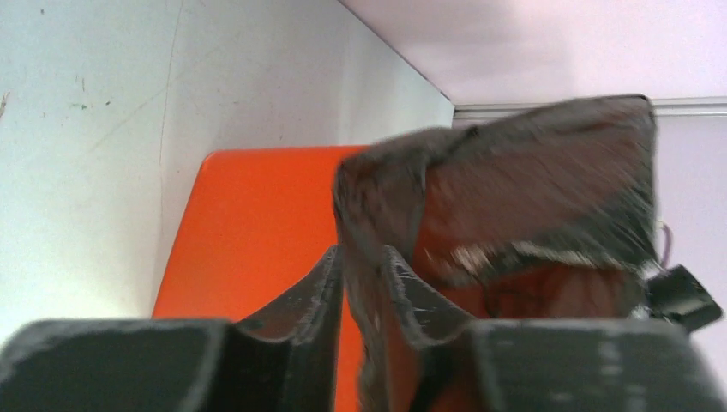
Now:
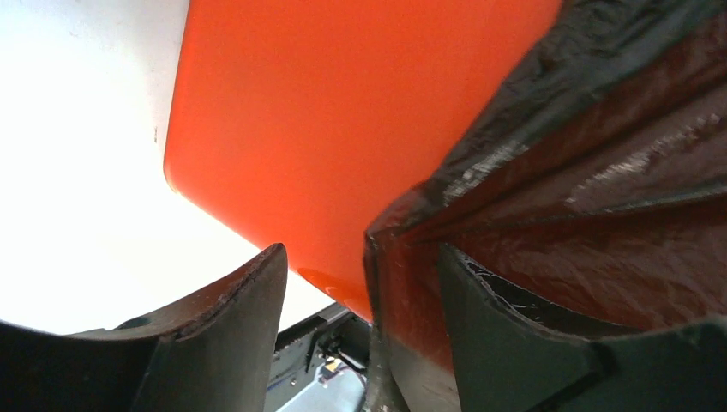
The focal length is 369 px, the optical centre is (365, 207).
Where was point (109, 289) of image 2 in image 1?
out of view
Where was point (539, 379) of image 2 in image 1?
on the gripper
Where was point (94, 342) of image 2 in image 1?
on the gripper
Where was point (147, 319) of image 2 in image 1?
on the gripper
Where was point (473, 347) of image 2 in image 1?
on the gripper
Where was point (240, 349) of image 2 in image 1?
on the gripper
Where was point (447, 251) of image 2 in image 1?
on the gripper
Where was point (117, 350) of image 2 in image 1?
on the gripper
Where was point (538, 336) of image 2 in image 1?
on the gripper
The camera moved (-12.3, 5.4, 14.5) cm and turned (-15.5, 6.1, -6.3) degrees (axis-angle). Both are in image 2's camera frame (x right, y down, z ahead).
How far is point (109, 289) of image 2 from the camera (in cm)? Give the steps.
Match in image 1: out of view, so can't triangulate
Depth ~ 24.9 cm
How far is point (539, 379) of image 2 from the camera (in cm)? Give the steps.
Match in image 1: it moves with the camera, so can't triangulate
Depth ~ 6.3 cm
